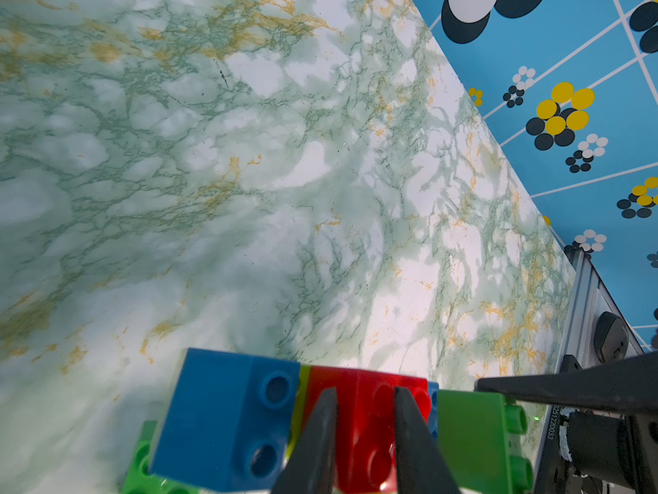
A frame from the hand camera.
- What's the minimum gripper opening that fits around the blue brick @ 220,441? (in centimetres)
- Probably around 4 cm.
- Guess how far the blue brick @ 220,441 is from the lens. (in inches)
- That's 3 in.
